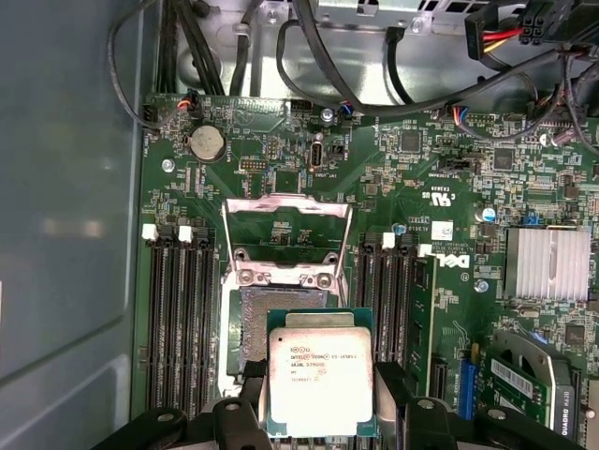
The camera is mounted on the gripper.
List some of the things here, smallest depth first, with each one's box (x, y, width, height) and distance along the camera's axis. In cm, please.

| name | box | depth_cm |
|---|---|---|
| black cable | [294, 0, 265, 117] | 16.4 |
| black cable | [107, 0, 71, 129] | 18.8 |
| black cable | [275, 20, 66, 90] | 19.0 |
| black cable | [563, 55, 36, 101] | 21.7 |
| black cable | [458, 81, 106, 61] | 21.7 |
| silver heatsink | [505, 229, 86, 71] | 21.7 |
| blue connector slot | [458, 359, 20, 61] | 21.9 |
| metal CPU socket bracket | [218, 194, 135, 202] | 22.0 |
| black RAM slot | [146, 247, 18, 162] | 22.0 |
| black RAM slot | [196, 248, 18, 165] | 22.2 |
| black RAM slot | [181, 251, 17, 165] | 22.3 |
| green motherboard | [132, 97, 467, 320] | 22.7 |
| black cable | [386, 27, 29, 78] | 23.3 |
| black cable | [178, 0, 47, 96] | 23.3 |
| black cable | [174, 0, 41, 95] | 23.3 |
| black cable | [229, 0, 34, 97] | 23.8 |

